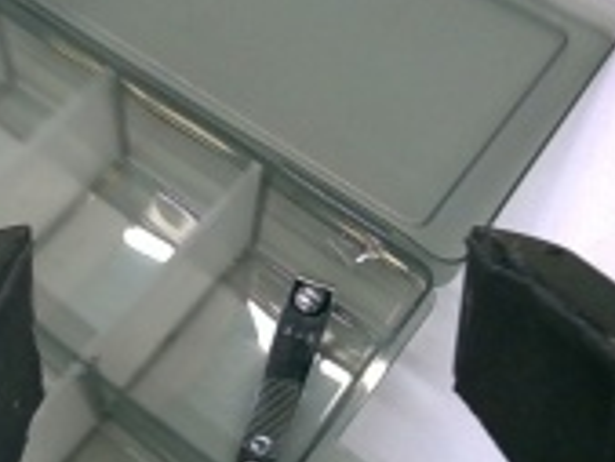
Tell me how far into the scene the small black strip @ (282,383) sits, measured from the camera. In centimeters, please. Estimated at 20.2 centimeters.
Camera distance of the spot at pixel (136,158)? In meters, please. 0.235 meters.
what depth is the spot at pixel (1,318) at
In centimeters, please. Close to 7.9 centimeters.
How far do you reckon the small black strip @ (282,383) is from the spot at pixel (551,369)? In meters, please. I get 0.124 meters.
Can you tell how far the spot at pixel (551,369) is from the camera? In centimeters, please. About 8.5 centimeters.
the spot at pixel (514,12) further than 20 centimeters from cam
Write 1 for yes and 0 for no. 1
